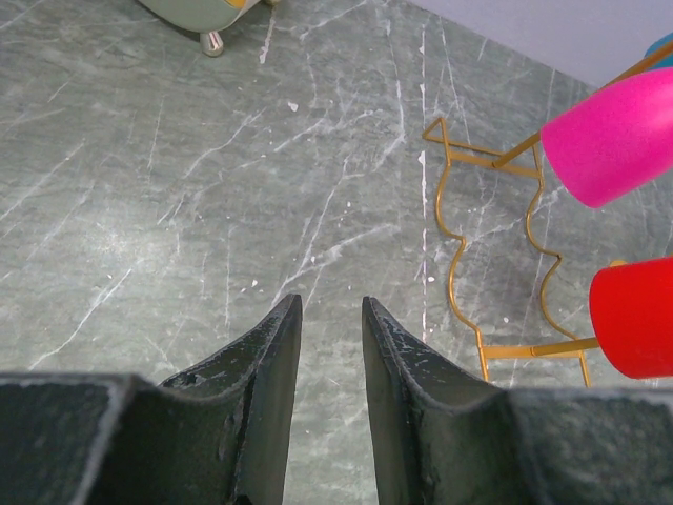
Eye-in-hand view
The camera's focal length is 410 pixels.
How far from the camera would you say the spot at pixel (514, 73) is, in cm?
67.5 centimeters
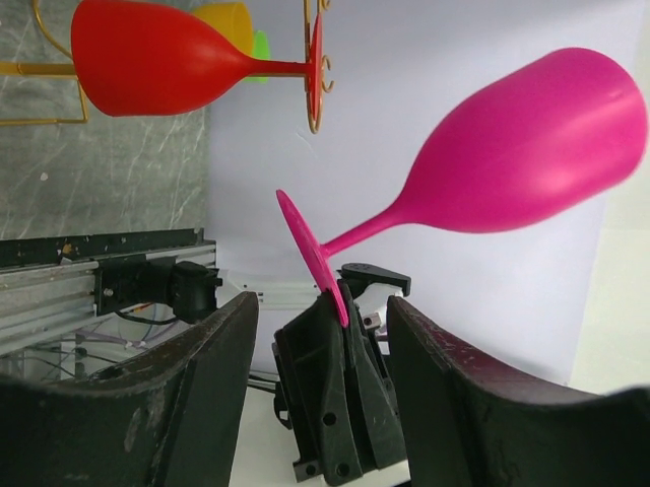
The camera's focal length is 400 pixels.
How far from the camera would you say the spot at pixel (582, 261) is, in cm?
85.0 centimeters
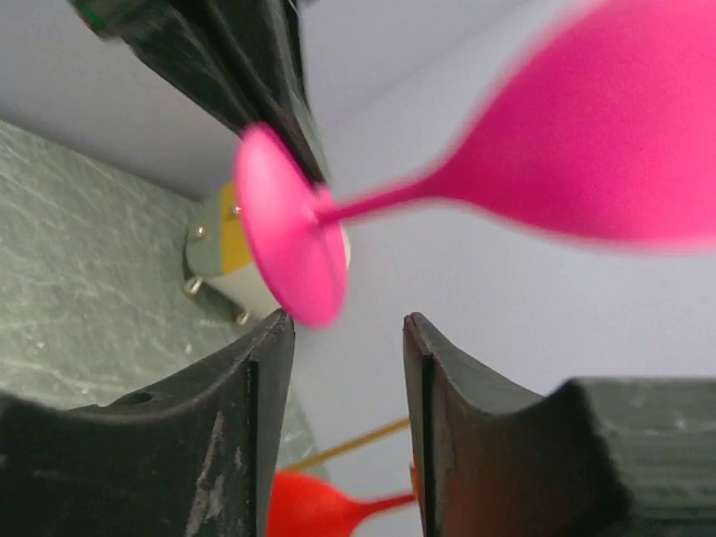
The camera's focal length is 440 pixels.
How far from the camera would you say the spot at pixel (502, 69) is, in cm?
84.2 centimeters
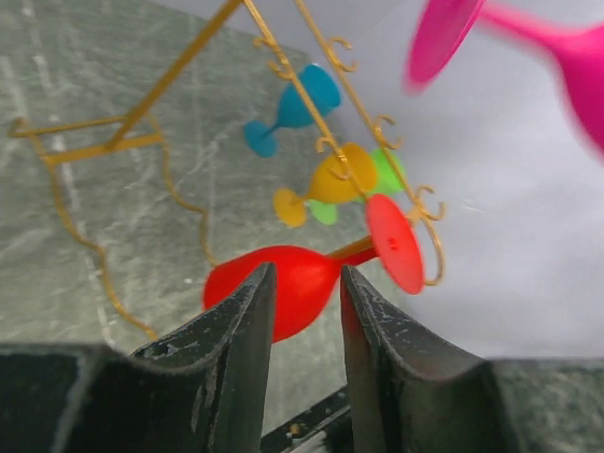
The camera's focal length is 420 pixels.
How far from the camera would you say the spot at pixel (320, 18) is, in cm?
87.1 centimeters
